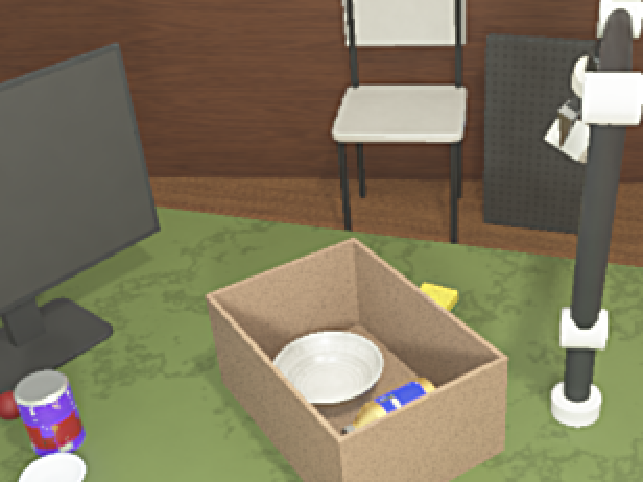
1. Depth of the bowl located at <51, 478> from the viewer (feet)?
4.2
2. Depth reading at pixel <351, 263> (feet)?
4.8
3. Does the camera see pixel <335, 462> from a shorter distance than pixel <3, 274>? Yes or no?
yes
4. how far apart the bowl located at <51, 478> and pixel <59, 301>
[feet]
1.4
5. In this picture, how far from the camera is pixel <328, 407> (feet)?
4.3
